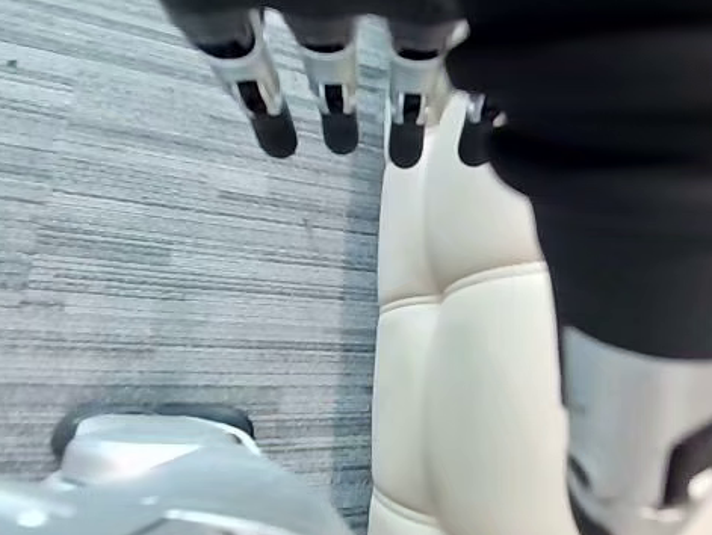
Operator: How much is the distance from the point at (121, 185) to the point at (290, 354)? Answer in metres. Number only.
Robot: 0.290
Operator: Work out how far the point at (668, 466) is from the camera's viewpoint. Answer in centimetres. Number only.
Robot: 6.5
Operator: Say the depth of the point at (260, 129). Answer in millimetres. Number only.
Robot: 164
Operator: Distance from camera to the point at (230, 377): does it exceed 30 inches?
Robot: nope
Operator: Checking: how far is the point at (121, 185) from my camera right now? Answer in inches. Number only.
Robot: 22.9
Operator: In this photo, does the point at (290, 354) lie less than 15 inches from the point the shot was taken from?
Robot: nope
